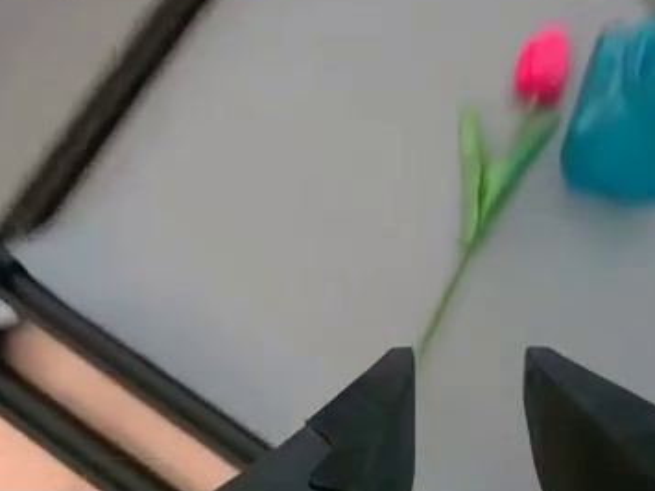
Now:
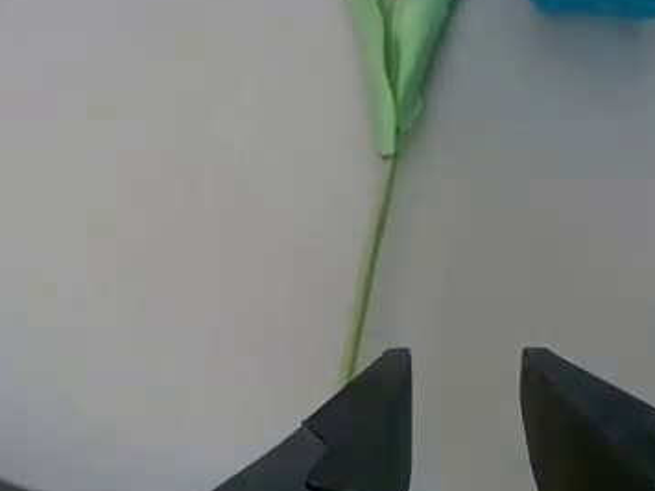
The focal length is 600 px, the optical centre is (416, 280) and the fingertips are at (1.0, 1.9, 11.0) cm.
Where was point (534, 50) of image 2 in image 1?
[563, 217]
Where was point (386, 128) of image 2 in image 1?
[469, 229]
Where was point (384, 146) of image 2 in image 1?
[464, 237]
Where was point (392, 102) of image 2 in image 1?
[477, 216]
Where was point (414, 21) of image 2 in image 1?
[498, 176]
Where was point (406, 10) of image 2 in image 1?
[495, 168]
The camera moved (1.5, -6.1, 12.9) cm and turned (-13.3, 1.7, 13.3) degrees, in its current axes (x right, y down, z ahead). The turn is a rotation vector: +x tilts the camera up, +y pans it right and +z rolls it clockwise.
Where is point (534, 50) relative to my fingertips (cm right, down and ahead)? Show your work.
Match in image 1: (563, 217)
Lens distortion: small
Without the rotation = (563, 217) rotated by (13.3, -1.7, -13.3) degrees = (516, 39)
Disparity in x = 516 - 534 = -18 px
Pixels from centre = 516 - 416 = 100 px
Depth = (focal length × move right - pixels from centre × move ahead) / disparity = (600 × 1.5 - 100 × 12.9) / (-18) = (900 - 1290) / (-18) = -390 / (-18) = 21.7 cm
Right of the camera = (x - centre x) × depth / focal length = (534 - 416) × 21.7 / 600 = 4.3 cm
Down from the camera = (y - centre y) × depth / focal length = (50 - 280) × 21.7 / 600 = -8.3 cm
Offset = (right, down, depth) - fingertips = (4.3, -8.3, 21.7) - (1.0, 1.9, 11.0) = (3.3, -10.2, 10.7) cm
Between the fingers? no
